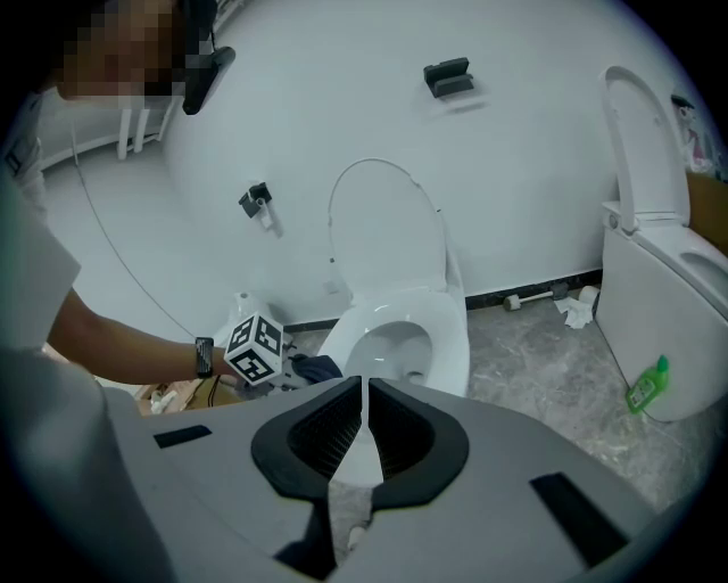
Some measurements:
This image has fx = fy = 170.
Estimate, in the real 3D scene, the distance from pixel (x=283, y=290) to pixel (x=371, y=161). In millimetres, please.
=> 1118 mm.
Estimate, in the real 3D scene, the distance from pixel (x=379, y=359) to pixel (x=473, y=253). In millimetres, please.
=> 622 mm.
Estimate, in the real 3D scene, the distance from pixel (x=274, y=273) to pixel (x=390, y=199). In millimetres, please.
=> 1054 mm.
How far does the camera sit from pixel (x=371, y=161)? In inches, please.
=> 16.0 in.
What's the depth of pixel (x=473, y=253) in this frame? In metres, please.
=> 0.699 m.
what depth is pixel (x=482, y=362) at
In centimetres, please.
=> 58.3 cm.
